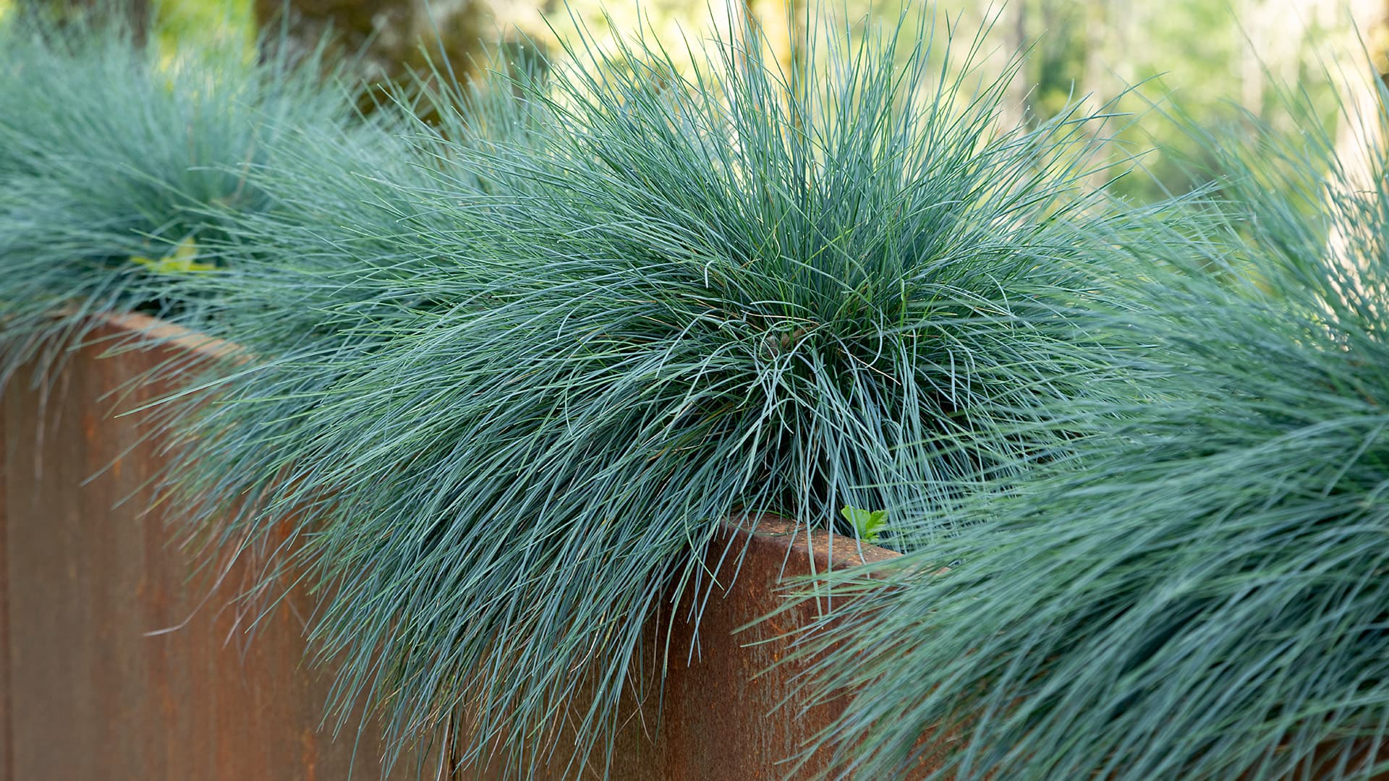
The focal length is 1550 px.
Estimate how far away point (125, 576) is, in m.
1.161
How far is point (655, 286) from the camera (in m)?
0.809
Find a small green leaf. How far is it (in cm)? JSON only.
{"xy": [176, 260], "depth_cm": 118.0}
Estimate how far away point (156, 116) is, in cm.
131.5
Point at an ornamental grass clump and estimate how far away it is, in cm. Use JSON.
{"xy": [629, 359], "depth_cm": 77.2}
